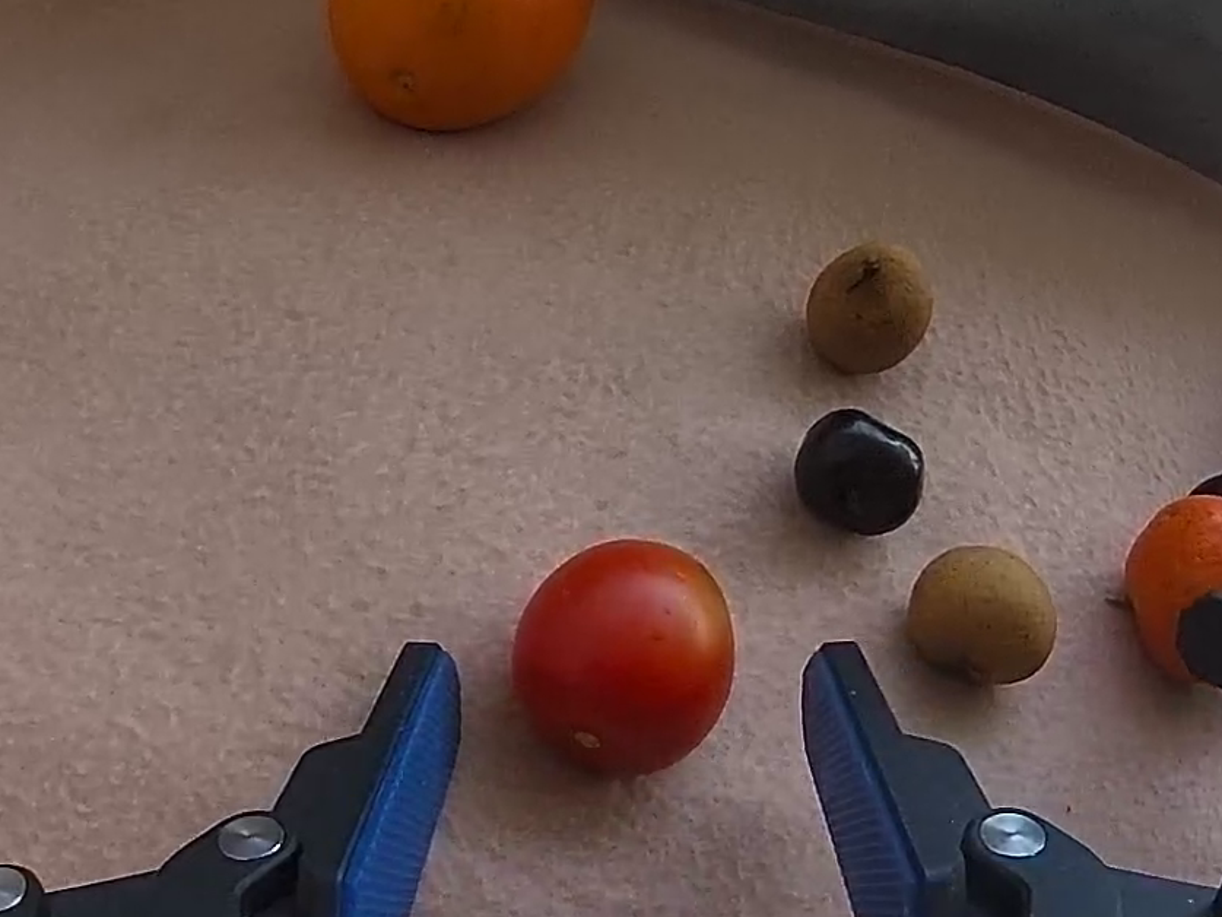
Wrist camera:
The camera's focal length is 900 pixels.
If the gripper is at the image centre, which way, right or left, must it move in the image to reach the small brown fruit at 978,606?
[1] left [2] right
2
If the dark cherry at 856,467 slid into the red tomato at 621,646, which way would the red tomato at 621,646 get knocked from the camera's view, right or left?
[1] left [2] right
1
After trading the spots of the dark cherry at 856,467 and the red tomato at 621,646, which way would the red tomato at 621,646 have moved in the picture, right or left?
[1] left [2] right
2
